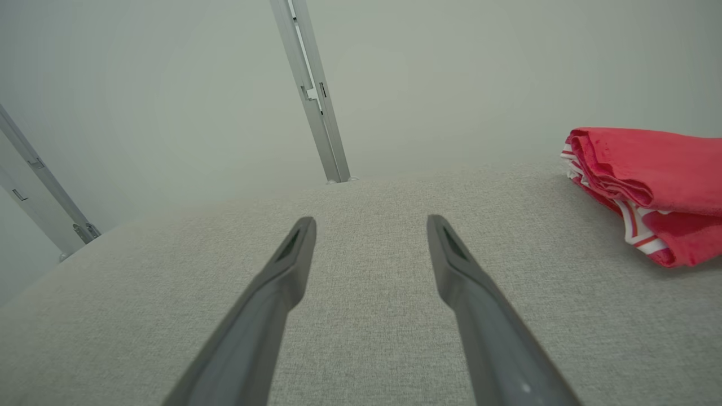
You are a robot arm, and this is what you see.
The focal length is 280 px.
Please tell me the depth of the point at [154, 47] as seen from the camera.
Roughly 69 centimetres.
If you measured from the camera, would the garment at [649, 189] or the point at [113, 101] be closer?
That's the garment at [649, 189].
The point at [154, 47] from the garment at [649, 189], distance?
Approximately 97 centimetres.
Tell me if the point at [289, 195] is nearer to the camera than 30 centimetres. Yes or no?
No.
